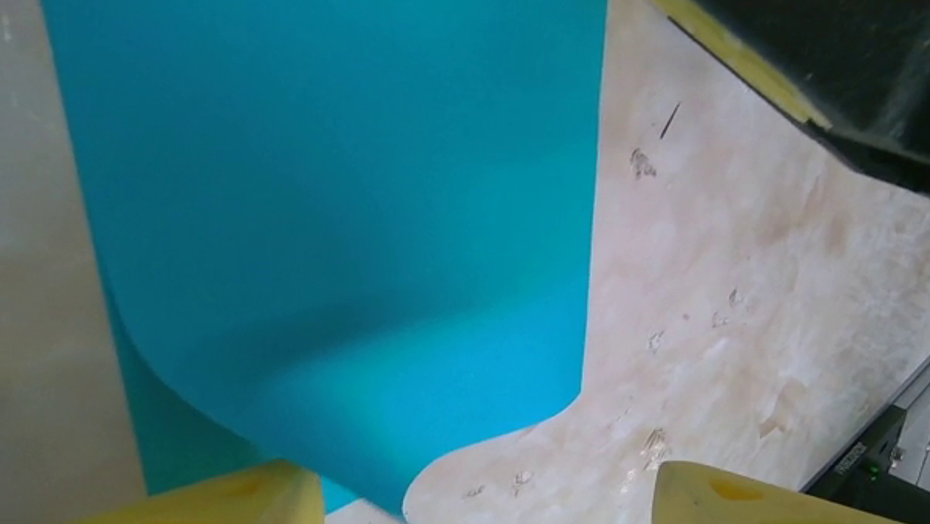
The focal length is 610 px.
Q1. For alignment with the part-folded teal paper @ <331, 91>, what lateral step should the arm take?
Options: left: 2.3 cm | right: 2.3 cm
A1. left: 2.3 cm

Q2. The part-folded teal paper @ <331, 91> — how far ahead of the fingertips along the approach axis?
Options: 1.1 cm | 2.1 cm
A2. 2.1 cm

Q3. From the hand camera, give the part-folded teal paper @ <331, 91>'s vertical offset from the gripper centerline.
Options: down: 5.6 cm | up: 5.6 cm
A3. up: 5.6 cm

